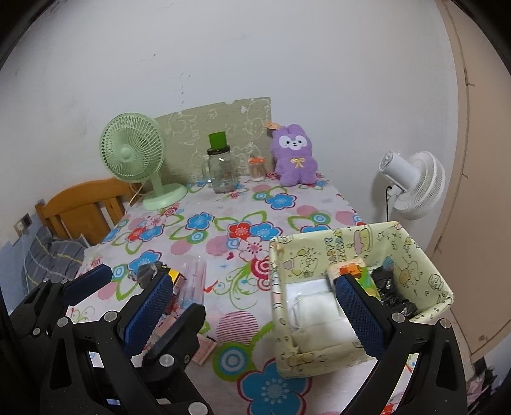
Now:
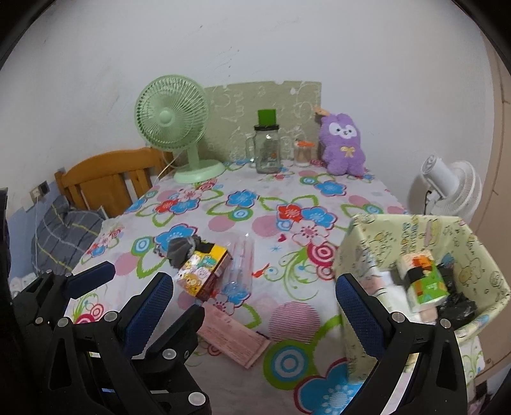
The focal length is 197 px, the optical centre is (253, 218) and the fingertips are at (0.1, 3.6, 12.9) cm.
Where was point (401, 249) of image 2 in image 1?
[329, 259]
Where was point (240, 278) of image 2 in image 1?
[193, 294]
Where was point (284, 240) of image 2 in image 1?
[231, 258]
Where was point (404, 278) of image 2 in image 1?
[332, 285]
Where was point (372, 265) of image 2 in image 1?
[273, 284]
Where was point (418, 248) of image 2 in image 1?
[349, 256]
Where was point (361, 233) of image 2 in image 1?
[273, 254]
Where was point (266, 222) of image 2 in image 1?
[218, 243]
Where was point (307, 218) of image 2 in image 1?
[254, 234]
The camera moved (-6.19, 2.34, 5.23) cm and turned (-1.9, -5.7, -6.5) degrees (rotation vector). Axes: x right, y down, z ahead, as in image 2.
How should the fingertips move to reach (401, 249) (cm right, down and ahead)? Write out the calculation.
In image 1: (329, 259)
Lens distortion: too large to triangulate
Estimated depth ≈ 19.4 cm
Right of the camera ≈ 18.6 cm
Down from the camera ≈ 3.8 cm
Offset = (right, down, depth) − fingertips = (18.6, 3.8, 19.4) − (0.1, 3.6, 12.9) = (18.5, 0.2, 6.5) cm
Between the fingers? no
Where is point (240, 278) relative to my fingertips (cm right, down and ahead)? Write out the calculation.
In image 1: (193, 294)
Lens distortion: too large to triangulate
Estimated depth ≈ 23.6 cm
Right of the camera = (x − centre x) × depth / focal length = (240 − 253) × 23.6 / 197 = -1.6 cm
Down from the camera = (y − centre y) × depth / focal length = (278 − 218) × 23.6 / 197 = 7.2 cm
Offset = (right, down, depth) − fingertips = (-1.6, 7.2, 23.6) − (0.1, 3.6, 12.9) = (-1.7, 3.6, 10.7) cm
Between the fingers? no
